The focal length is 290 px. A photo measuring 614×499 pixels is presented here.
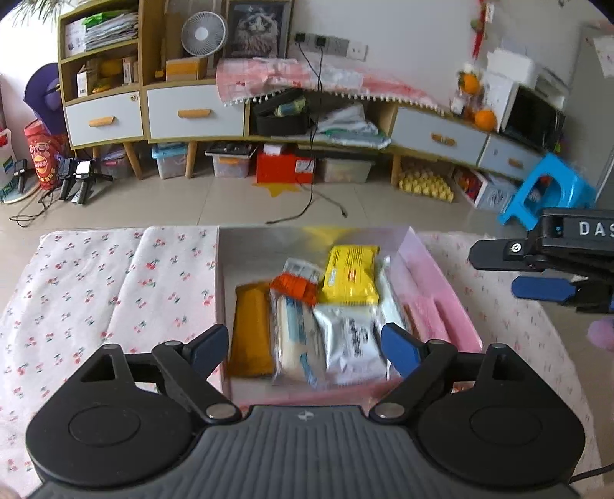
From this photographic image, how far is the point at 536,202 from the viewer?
1149 mm

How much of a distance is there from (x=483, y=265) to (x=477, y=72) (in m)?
1.369

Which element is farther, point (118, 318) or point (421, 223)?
point (421, 223)

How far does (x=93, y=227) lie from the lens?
0.804m

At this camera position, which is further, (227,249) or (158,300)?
(227,249)

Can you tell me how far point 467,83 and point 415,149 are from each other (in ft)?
1.419

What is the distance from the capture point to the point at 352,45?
0.943 m

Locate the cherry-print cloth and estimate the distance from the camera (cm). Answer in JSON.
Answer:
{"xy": [115, 276], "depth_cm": 29.0}

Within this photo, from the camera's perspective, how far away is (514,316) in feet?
1.059

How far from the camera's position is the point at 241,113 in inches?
34.66

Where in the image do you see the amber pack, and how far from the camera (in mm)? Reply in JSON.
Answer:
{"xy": [251, 326], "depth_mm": 255}

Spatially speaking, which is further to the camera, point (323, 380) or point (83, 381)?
point (323, 380)

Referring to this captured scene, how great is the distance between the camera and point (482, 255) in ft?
0.470

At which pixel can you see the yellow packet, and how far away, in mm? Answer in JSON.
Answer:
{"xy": [351, 275], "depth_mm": 299}

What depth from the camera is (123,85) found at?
2.528 ft

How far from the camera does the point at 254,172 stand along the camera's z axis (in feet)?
3.683

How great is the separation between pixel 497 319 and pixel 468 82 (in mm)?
1128

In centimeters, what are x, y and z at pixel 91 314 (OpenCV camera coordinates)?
(-23.6, 5.9, 24.8)

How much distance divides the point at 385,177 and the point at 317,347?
3.820ft

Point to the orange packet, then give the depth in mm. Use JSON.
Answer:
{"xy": [294, 286], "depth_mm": 289}

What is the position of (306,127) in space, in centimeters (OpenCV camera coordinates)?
(0.8, -47.9, 95.1)

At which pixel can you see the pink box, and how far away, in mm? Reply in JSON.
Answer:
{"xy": [440, 295], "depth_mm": 307}
